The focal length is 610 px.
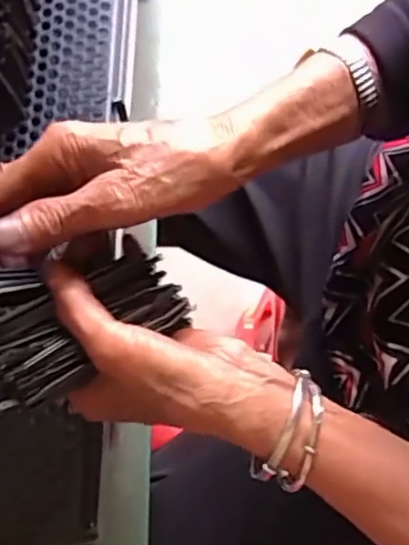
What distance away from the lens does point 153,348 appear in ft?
0.981

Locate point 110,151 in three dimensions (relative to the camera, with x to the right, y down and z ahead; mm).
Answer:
(-45, -58, 305)

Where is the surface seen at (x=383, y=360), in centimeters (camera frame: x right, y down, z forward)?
(12.9, 6.5, 42.6)

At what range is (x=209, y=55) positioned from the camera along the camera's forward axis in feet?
5.247

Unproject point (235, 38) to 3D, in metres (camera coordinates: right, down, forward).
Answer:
(0.082, -0.581, 1.587)

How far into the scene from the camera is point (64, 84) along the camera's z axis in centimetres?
46.2

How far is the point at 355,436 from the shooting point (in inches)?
12.30

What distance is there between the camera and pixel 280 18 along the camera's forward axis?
5.125 feet

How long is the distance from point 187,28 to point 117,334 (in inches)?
55.39

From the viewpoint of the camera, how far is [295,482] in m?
0.305

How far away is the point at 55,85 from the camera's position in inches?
18.15

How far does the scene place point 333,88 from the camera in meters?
0.376

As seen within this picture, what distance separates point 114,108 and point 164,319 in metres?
0.198

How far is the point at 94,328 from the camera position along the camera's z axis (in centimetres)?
30.0
